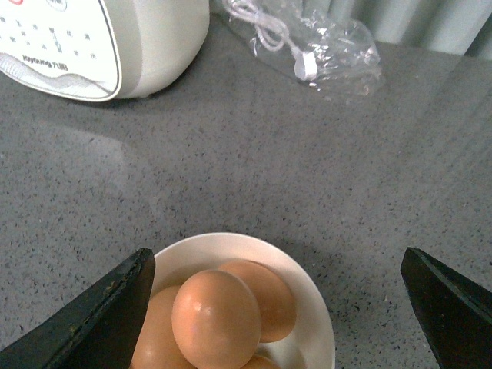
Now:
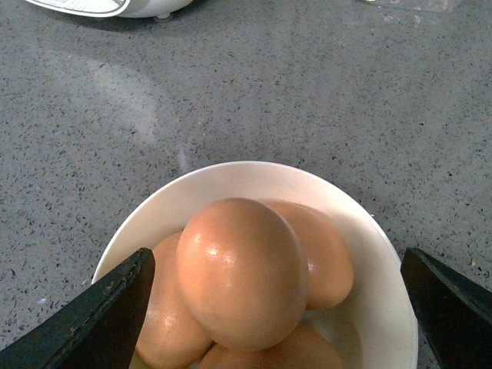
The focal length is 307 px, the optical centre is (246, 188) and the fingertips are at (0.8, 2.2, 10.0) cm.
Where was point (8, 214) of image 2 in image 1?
[13, 276]
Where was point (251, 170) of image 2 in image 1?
[221, 238]
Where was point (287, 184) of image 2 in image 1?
[248, 249]
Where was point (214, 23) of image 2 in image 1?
[187, 102]
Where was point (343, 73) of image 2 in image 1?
[291, 147]
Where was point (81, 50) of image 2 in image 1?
[72, 125]
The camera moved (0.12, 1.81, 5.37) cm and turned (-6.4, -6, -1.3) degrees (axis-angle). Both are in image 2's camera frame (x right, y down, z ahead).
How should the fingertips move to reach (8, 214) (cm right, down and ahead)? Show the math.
Match in image 1: (13, 276)
Lens distortion: small
Corrected for the turn = (13, 276) rotated by (6.4, 6, 1.3) degrees = (63, 231)
Shift in x = 63 − 8 = 55 px
Pixels from centre = 63 − 246 = -183 px
Depth = (focal length × move right − pixels from centre × move ahead) / shift = (307 × 0.12 − (-183) × 5.37) / 55 = (36.84 − (-982.71)) / 55 = 1019.55 / 55 = 18.5 cm
Right of the camera ≈ -14.6 cm
Down from the camera ≈ 1.6 cm
Offset = (right, down, depth) − fingertips = (-14.6, 1.6, 18.5) − (0.8, 2.2, 10.0) = (-15.4, -0.6, 8.5) cm
Would the fingertips close on that exact spot? no
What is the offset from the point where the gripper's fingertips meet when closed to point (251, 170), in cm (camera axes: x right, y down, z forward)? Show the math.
Match in image 1: (221, 238)
Lens distortion: small
Corrected for the turn = (221, 238) rotated by (6.4, 6, 1.3) degrees = (253, 203)
Shift in y = 203 − 170 = 33 px
Pixels from centre = 203 − 188 = 15 px
Depth = (focal length × move down − pixels from centre × move ahead) / shift = (307 × 1.81 − 15 × 5.37) / 33 = (555.67 − 80.55) / 33 = 475.12 / 33 = 14.4 cm
Right of the camera = (x − centre x) × depth / focal length = (251 − 246) × 14.4 / 307 = 0.2 cm
Down from the camera = (y − centre y) × depth / focal length = (170 − 188) × 14.4 / 307 = -0.8 cm
Offset = (right, down, depth) − fingertips = (0.2, -0.8, 14.4) − (0.8, 2.2, 10.0) = (-0.6, -3.0, 4.4) cm
Would the fingertips close on that exact spot? no
